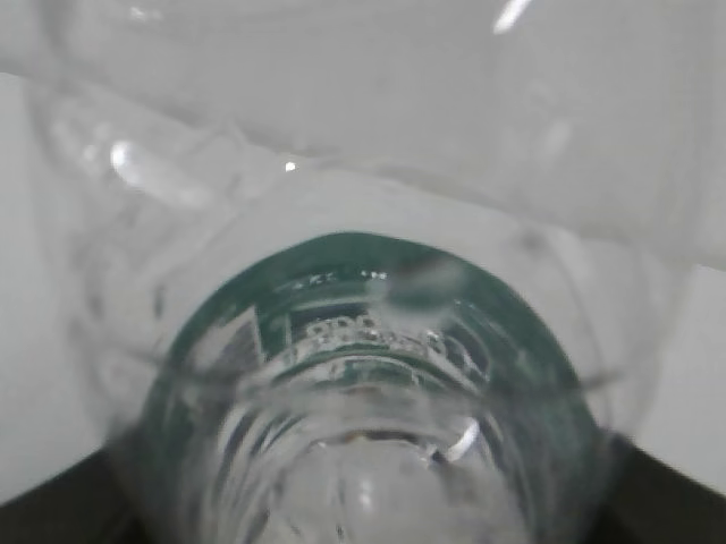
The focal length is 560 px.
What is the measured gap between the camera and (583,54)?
40.7cm

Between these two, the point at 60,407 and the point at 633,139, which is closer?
the point at 60,407

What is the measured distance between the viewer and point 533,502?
89 mm

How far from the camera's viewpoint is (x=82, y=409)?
1.169ft

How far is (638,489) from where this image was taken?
0.228 ft

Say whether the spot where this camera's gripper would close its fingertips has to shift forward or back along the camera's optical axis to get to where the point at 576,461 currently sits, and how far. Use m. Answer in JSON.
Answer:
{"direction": "back", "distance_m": 0.041}

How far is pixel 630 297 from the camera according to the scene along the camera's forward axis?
44.4 cm

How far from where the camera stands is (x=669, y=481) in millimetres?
72

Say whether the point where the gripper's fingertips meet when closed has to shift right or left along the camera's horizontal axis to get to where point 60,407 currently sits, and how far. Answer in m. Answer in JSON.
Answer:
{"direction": "left", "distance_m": 0.192}

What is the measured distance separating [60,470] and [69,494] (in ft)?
1.033

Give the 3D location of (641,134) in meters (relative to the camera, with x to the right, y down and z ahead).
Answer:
(0.214, -0.091, 0.435)

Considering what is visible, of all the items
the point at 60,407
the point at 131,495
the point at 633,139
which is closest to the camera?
the point at 131,495

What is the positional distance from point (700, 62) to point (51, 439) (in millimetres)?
491

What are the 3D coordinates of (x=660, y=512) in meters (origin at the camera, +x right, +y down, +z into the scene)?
(0.034, 0.030, 0.064)

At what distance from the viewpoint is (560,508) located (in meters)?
0.078

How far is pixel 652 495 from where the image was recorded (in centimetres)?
6.8

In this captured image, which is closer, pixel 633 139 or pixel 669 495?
pixel 669 495

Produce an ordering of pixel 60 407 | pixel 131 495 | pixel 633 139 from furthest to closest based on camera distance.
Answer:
pixel 633 139 > pixel 60 407 > pixel 131 495

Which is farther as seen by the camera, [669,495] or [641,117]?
[641,117]

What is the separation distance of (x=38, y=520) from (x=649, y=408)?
39.9cm

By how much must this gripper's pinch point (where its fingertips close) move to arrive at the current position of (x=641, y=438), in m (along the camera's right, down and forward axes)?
(0.180, 0.096, 0.243)

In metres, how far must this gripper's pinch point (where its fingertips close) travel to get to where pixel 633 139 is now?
0.399

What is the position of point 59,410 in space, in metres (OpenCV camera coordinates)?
(-0.193, 0.101, 0.355)

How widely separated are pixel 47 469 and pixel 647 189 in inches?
18.78

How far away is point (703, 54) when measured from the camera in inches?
15.12

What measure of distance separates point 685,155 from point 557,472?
1.418ft
